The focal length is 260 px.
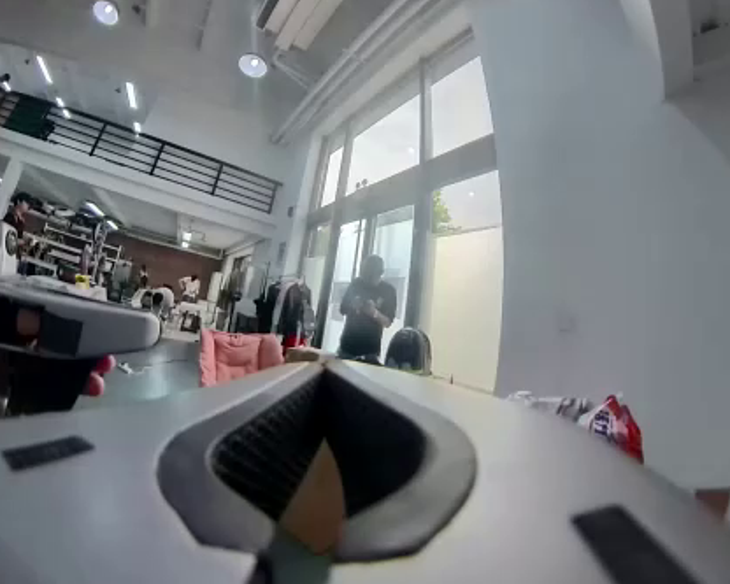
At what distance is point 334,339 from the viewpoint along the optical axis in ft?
10.996

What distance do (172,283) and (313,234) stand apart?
390.0 centimetres

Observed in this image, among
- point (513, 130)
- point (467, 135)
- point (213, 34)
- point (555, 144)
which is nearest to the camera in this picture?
point (555, 144)

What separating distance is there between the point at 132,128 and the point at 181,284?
3696 millimetres

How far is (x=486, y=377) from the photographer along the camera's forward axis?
187.8 centimetres

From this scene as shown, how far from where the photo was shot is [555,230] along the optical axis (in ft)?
4.520

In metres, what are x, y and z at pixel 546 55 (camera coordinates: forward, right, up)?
(1.292, 1.444, 1.621)

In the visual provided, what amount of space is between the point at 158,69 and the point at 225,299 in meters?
4.647

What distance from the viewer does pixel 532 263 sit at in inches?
58.16

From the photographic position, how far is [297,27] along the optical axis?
102.76 inches

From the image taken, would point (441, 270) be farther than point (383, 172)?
No

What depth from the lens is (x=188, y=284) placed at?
206.80 inches

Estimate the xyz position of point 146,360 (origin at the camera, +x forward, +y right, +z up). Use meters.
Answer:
(3.148, -3.091, -1.165)

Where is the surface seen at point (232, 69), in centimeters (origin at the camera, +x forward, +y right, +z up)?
(344.6, -244.3, 413.5)

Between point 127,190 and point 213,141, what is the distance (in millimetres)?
1845

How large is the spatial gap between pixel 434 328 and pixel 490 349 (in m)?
0.537

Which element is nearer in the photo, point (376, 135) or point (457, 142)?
point (457, 142)

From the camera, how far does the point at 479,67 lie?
83.28 inches

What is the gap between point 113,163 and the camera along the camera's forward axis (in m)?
2.718

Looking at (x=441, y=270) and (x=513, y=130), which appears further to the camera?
(x=441, y=270)

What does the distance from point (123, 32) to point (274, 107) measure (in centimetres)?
352.6

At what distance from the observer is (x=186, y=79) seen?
3.216 metres

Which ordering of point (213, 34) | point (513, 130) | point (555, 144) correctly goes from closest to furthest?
point (555, 144) < point (513, 130) < point (213, 34)
